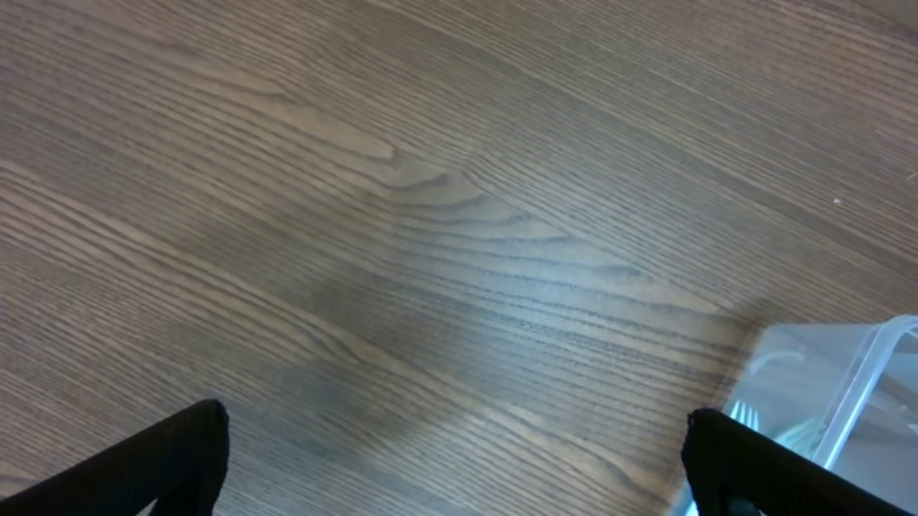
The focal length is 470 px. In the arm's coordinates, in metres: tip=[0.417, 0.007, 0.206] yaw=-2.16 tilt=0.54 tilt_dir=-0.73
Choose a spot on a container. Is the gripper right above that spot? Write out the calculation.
Container: pixel (824, 394)
Going straight down, the gripper lands at: (430, 337)
Error right in the picture ~ 0.202 m
Error up in the picture ~ -0.022 m
Picture right, in the arm's axes = (cos(yaw), sin(yaw)) = (cos(-2.16), sin(-2.16)) = (-0.556, -0.831)
Picture up, in the arm's axes = (-sin(yaw), cos(yaw)) = (0.831, -0.556)
Move = error right * picture right + error up * picture up = 0.202 * (-0.556, -0.831) + (-0.022) * (0.831, -0.556) = (-0.131, -0.156) m
New position = tip + move = (0.417, 0.007) + (-0.131, -0.156) = (0.286, -0.149) m
Distance to move = sqrt((-0.131)**2 + (-0.156)**2) = 0.204 m
Lined up (within 0.02 m)? 0.204 >= 0.02, so no
